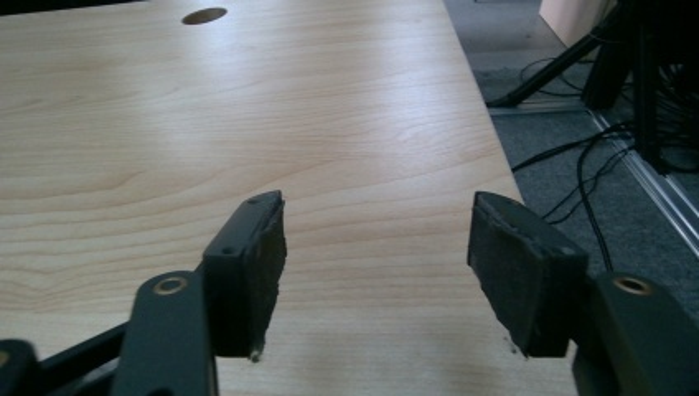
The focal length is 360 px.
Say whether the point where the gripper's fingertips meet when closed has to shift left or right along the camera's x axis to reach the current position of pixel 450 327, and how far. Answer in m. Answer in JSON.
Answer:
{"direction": "right", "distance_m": 0.027}

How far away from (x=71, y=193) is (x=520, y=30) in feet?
5.783

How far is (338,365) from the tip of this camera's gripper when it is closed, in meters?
0.051

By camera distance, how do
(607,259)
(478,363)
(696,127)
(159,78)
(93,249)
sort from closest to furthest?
(478,363)
(93,249)
(159,78)
(607,259)
(696,127)

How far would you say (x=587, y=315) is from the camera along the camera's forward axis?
67mm

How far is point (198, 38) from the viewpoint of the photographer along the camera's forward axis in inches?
13.40

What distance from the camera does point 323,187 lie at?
0.179 meters

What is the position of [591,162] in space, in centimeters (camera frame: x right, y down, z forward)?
(72.6, -10.5, 106.7)

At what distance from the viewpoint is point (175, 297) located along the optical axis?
0.064 metres

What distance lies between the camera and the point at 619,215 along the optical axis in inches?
36.39

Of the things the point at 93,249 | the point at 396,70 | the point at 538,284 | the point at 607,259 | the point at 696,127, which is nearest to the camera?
the point at 538,284

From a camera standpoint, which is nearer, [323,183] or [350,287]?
[350,287]

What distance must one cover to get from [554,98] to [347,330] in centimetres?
137.8

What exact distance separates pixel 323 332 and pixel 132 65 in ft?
1.013

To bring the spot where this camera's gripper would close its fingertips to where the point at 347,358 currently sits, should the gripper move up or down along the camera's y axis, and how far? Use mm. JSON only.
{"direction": "down", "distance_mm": 48}

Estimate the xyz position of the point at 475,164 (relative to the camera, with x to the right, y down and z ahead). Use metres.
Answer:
(0.063, -0.017, 0.178)

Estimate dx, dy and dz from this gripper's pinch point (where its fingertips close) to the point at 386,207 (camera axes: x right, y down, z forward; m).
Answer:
(0.008, -0.002, 0.053)

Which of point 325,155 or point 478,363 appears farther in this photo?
point 325,155

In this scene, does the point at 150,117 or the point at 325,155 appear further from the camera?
the point at 150,117

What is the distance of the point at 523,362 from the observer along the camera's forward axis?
0.114 metres

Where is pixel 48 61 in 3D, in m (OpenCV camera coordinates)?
(-0.290, -0.131, 0.343)

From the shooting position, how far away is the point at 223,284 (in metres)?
0.070

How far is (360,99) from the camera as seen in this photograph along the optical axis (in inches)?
9.06

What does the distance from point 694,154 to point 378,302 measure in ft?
4.384

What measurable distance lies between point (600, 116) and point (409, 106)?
1268 mm

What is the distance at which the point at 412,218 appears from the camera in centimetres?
15.9

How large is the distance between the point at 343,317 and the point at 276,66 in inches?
8.42
